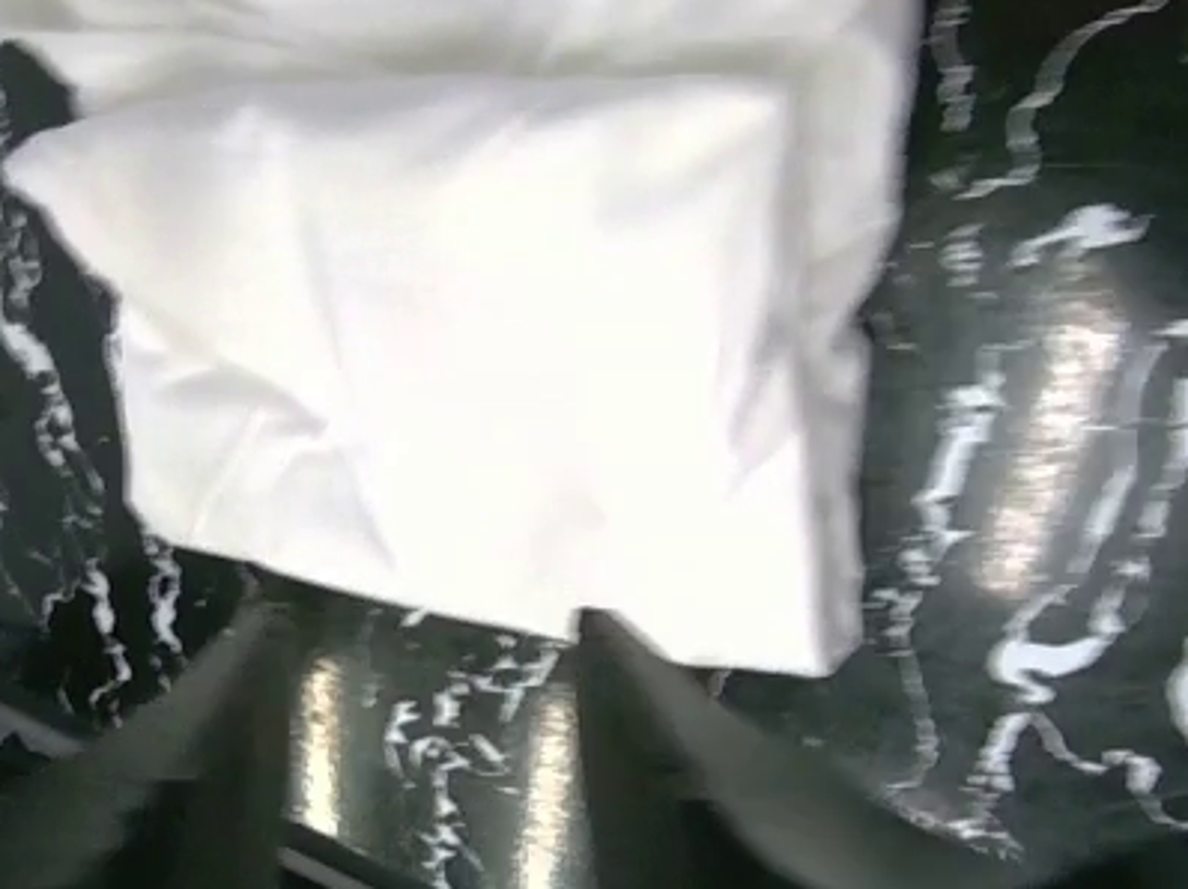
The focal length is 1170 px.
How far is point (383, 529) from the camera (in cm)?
34.1
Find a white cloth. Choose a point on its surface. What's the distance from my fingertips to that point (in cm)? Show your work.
Where the fingertips would meet: pixel (431, 630), depth ≈ 14.9 cm
White cloth: pixel (476, 168), depth ≈ 27.1 cm
Ahead = object depth - fingertip depth = 27.1 - 14.9 = 12.2 cm
Right of the fingertips ≈ 0.9 cm
Down from the fingertips ≈ -9.1 cm
Distance = √(ahead² + right² + down²) = √(12.2² + 0.9² + (-9.1)²) = 15.2 cm
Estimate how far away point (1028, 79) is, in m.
0.24
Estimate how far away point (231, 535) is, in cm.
38.5
